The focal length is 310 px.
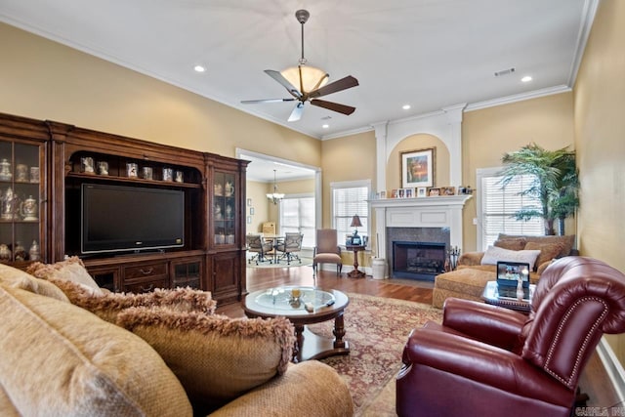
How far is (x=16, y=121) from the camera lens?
2.84 m

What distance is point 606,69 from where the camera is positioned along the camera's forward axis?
8.89ft

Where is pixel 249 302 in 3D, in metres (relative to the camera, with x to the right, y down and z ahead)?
(-0.59, 0.88, 2.96)

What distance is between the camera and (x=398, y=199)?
20.7 ft

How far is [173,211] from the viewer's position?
14.1 feet

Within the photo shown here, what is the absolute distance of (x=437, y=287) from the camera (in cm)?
430

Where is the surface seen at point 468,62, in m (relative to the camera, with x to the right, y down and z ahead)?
(2.03, -1.90, 4.10)

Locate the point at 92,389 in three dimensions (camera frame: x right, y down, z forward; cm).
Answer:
(-40, 33, 57)

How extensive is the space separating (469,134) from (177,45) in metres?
4.88

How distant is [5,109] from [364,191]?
228 inches

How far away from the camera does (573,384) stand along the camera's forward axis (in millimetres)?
1370

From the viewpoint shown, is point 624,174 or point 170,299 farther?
point 624,174

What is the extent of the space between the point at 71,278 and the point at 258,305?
56.2 inches

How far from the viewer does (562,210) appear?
14.6 ft

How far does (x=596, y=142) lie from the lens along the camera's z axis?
3.18 metres

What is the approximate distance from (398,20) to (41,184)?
3.86m

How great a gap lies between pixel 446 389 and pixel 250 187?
10653 millimetres

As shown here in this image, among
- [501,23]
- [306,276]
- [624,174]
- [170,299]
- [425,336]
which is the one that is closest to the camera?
[170,299]

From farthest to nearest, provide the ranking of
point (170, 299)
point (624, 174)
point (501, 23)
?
point (501, 23), point (624, 174), point (170, 299)

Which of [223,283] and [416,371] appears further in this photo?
[223,283]

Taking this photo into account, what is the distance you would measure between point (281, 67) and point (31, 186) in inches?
120

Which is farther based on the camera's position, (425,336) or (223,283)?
(223,283)

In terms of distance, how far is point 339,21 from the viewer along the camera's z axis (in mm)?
3221
